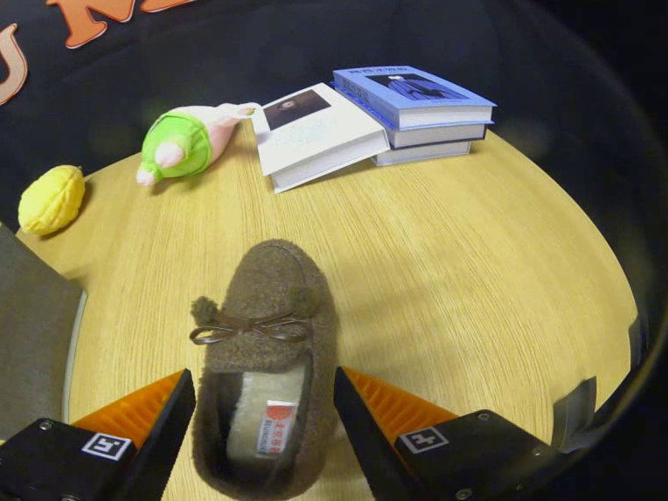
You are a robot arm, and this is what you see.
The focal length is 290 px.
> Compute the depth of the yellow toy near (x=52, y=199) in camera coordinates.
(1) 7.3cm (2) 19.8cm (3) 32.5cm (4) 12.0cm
3
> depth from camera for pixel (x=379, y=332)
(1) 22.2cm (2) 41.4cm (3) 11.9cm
1
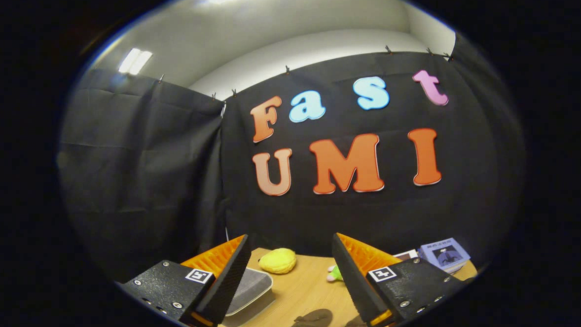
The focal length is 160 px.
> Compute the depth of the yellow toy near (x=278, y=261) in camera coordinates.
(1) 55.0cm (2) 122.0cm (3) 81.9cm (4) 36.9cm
1
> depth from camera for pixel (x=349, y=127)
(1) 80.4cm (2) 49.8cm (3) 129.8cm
1
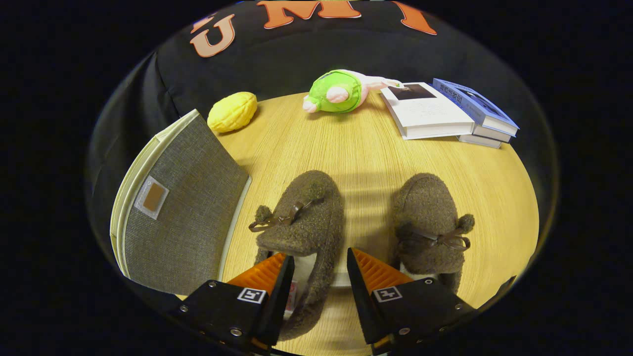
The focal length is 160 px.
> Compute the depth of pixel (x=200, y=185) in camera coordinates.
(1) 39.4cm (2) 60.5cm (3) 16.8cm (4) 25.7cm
3
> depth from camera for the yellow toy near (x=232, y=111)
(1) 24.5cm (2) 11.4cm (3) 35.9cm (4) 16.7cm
3
